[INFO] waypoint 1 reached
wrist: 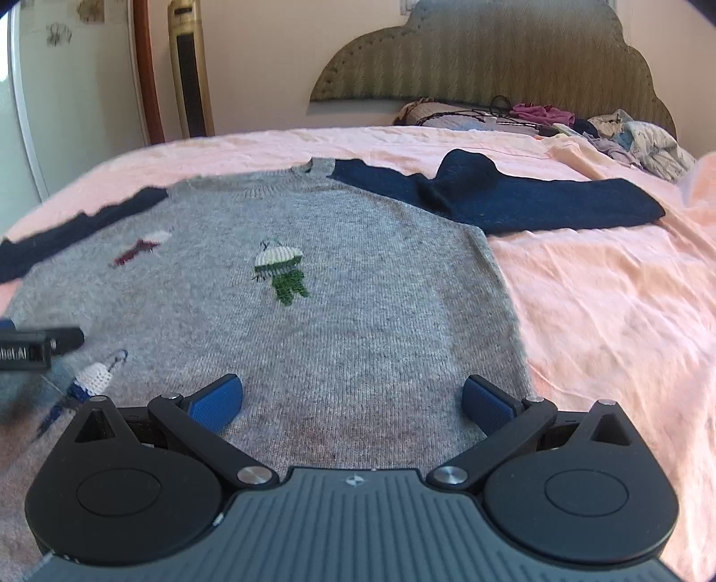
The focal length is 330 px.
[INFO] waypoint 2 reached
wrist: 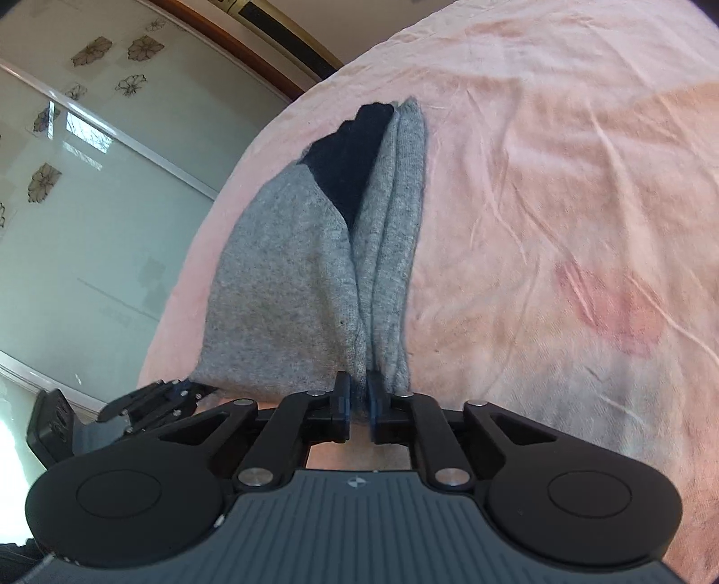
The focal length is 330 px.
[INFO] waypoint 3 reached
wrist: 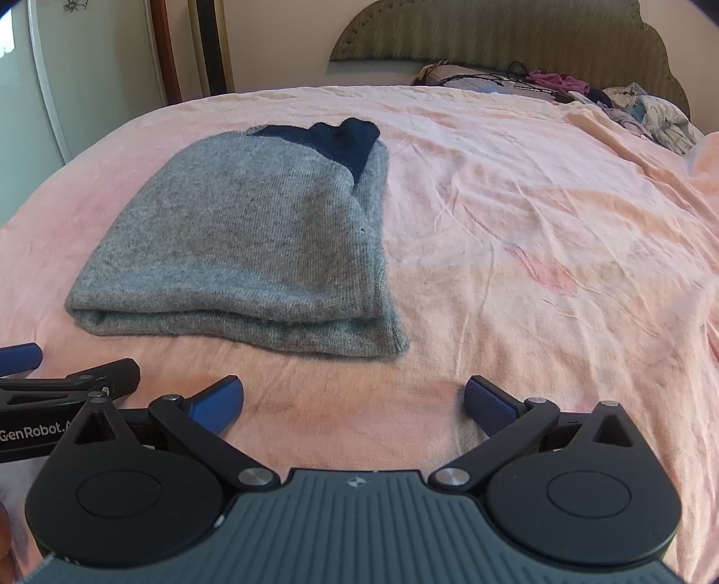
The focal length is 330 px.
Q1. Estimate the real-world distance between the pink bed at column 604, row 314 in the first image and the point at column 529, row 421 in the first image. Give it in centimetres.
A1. roughly 14.3 cm

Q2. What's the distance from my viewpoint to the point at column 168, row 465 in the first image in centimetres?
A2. Its depth is about 5.3 cm.

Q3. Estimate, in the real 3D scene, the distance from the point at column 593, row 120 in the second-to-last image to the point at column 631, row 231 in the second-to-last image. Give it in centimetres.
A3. My estimate is 8.6 cm.

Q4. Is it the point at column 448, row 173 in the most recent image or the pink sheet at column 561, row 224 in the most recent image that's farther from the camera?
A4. I'd go with the point at column 448, row 173 in the most recent image.

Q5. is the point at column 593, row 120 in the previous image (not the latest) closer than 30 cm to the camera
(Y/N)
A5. Y

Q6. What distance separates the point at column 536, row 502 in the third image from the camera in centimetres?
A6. About 4.5 cm.

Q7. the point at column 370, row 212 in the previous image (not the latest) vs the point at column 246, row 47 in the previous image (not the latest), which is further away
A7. I think the point at column 246, row 47 in the previous image (not the latest).

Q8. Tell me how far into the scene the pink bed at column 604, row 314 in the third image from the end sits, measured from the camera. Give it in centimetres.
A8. Somewhere near 16.3 cm.

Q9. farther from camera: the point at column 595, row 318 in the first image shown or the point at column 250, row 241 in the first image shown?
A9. The more distant is the point at column 250, row 241 in the first image shown.

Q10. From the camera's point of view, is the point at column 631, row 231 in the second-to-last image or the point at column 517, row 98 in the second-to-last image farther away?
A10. The point at column 517, row 98 in the second-to-last image is farther.

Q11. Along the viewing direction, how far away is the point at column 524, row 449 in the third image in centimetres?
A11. It's 6.7 cm away.

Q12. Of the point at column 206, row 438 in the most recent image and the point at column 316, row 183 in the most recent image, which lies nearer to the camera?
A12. Looks like the point at column 206, row 438 in the most recent image.

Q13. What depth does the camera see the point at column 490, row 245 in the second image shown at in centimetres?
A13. About 16.7 cm from the camera.

